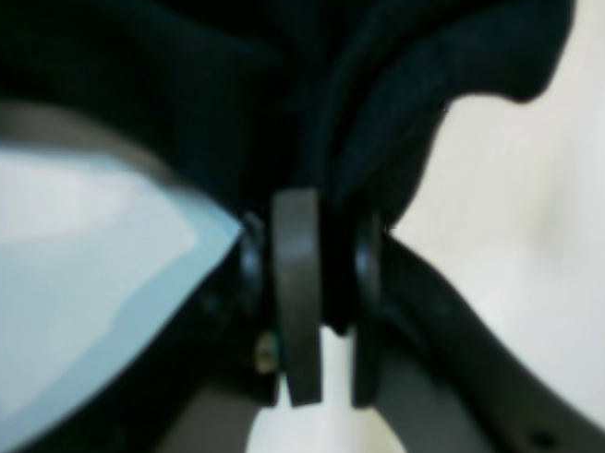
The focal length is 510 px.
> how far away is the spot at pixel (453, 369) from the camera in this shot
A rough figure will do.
66 mm
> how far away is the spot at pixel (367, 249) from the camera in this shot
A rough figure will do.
87 mm
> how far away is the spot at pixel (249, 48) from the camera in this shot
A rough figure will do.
128 mm
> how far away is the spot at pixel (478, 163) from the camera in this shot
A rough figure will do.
150 mm
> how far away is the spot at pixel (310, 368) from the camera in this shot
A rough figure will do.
94 mm
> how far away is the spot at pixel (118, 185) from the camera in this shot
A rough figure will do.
131 mm
